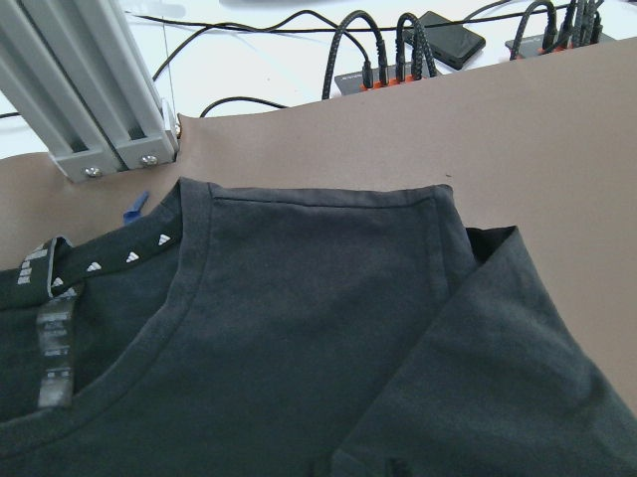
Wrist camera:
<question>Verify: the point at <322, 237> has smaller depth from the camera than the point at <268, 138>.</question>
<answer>yes</answer>
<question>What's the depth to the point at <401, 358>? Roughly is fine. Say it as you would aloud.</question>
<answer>twenty-two centimetres</answer>
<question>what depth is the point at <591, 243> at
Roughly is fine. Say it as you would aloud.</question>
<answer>twenty-five centimetres</answer>
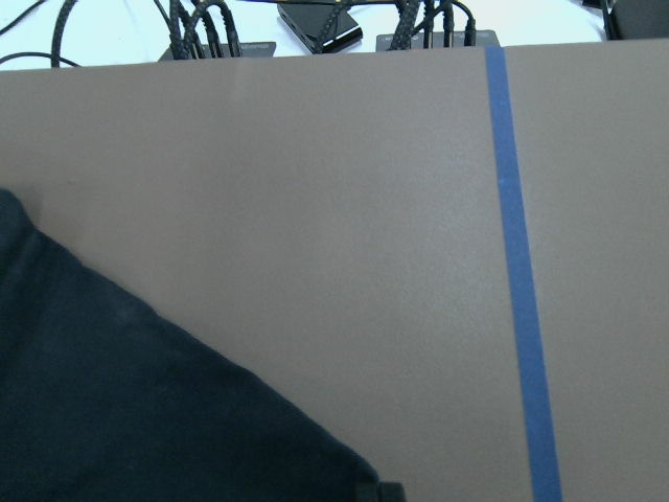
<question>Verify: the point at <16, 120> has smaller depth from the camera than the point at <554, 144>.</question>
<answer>no</answer>
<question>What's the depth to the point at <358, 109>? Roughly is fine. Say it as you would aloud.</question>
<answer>twenty-five centimetres</answer>
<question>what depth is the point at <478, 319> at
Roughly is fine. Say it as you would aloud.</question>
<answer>twenty centimetres</answer>
